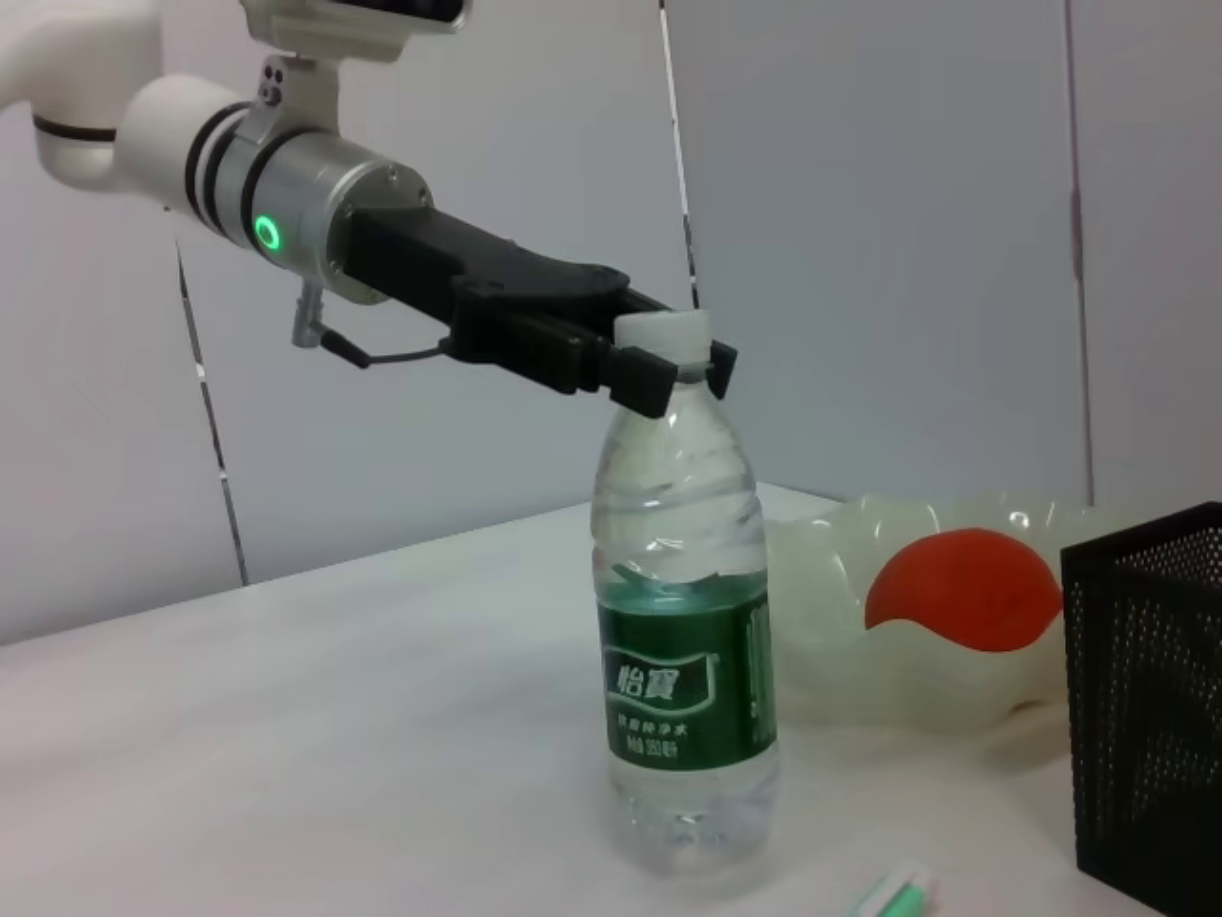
**Question:** How much jaw opening does the bottle require in centimetres? Just the number.
**Answer:** 5.7

**Question:** The bottle length in centimetres? Just the number.
**Answer:** 19.9

**Question:** Find the depth of the pen holder at column 1142, row 587. I need it in centimetres. Just the number.
**Answer:** 33.4

